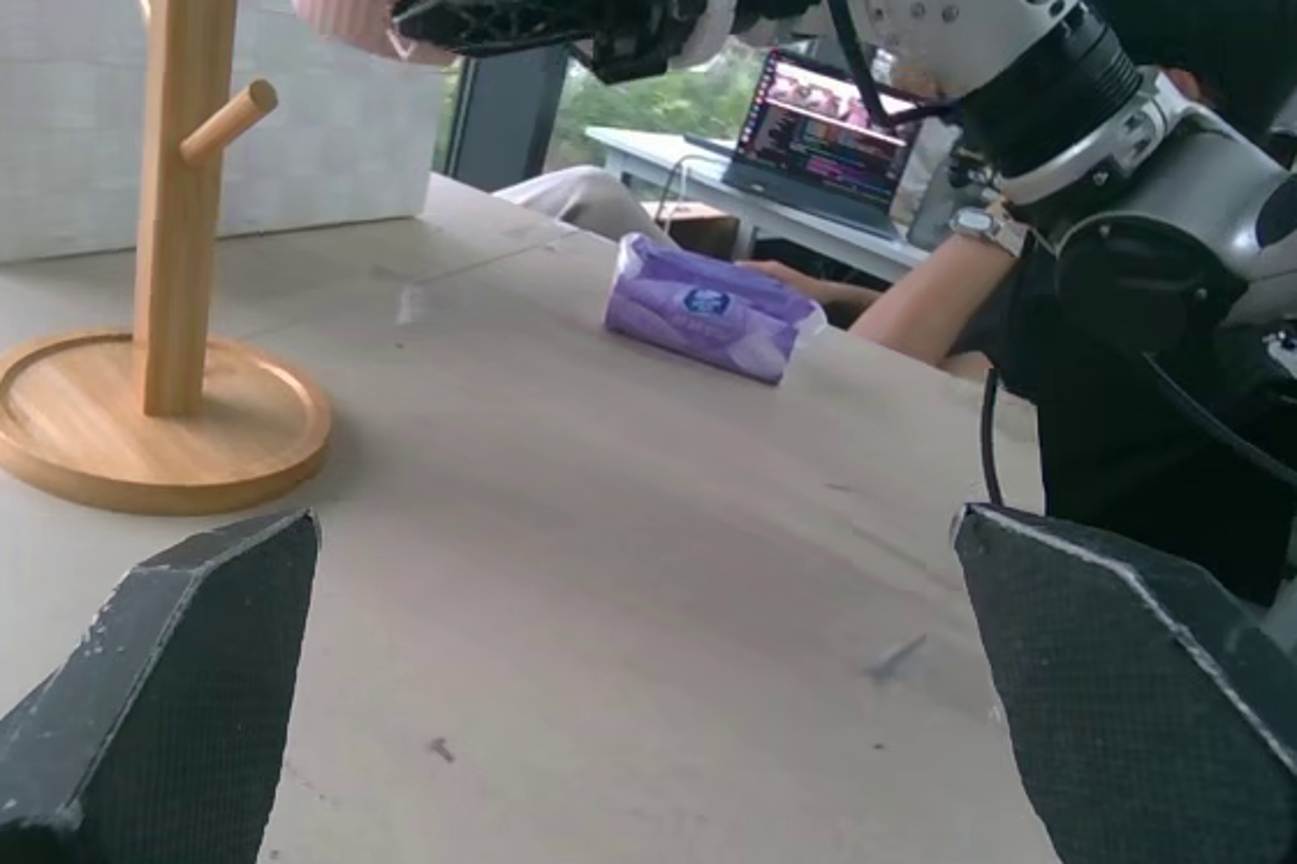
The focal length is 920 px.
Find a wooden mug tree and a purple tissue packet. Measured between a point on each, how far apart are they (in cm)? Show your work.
Wooden mug tree: at (156, 415), depth ~ 33.8 cm
Purple tissue packet: at (702, 306), depth ~ 56.3 cm
Offset in the image plane ~ 25.3 cm
Depth offset = 56.3 - 33.8 = 22.5 cm
Total distance = sqrt(offset in the image plane**2 + depth offset**2) = sqrt(25.3**2 + 22.5**2) = 33.9 cm
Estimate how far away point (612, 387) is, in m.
0.51
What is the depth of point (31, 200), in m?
0.44
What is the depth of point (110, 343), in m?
0.37
